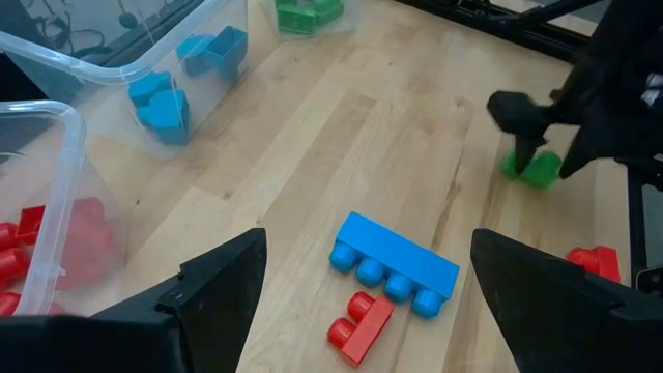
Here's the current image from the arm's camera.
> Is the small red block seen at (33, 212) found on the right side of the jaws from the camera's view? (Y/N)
N
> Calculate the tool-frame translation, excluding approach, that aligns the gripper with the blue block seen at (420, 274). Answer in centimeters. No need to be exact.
The sideways and vertical offset from the gripper's axis to the blue block seen at (420, 274) is 8 centimeters right and 14 centimeters down.
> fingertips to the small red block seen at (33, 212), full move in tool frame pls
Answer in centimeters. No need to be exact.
It's 30 centimeters left, 7 centimeters down and 19 centimeters forward in the gripper's frame.
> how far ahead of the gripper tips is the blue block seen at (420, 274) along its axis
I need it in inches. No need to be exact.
About 8 inches, forward only.
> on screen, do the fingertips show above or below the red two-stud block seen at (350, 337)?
In the image, the fingertips are above the red two-stud block seen at (350, 337).
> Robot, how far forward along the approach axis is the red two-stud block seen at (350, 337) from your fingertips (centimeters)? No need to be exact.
Close to 15 centimeters.
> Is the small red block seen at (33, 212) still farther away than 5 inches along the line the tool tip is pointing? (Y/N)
Y
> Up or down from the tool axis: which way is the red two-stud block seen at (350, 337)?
Shift down.
